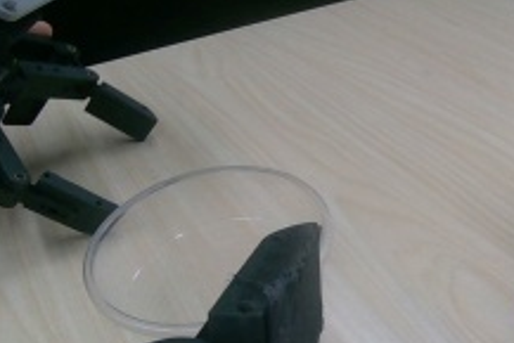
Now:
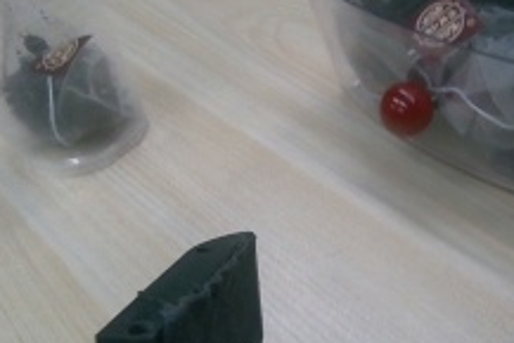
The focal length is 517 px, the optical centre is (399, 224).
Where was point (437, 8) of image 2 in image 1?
out of view
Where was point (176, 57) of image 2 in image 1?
[352, 300]
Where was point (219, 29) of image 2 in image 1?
[393, 267]
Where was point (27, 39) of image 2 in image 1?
hidden
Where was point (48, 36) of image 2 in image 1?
hidden
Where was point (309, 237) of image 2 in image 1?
out of view
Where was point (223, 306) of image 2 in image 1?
on the gripper
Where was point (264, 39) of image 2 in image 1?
[438, 290]
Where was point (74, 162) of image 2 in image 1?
out of view
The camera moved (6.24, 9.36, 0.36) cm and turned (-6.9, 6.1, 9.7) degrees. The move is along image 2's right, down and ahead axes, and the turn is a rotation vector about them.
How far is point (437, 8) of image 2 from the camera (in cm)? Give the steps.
In image 1: out of view, so can't triangulate
Depth by eye ≈ 15.7 cm
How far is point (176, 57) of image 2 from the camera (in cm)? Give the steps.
In image 1: (352, 300)
Lens distortion: small
With the camera's turn undone = (352, 300) rotated by (6.9, -6.1, -9.7) degrees = (305, 250)
Disparity in y = 250 − 57 = 193 px
Pixels from centre = 250 − 224 = 26 px
Depth = (focal length × move down − pixels from centre × move ahead) / disparity = (517 × 9.36 − 26 × 0.36) / 193 = (4839.12 − 9.36) / 193 = 4829.76 / 193 = 25.0 cm
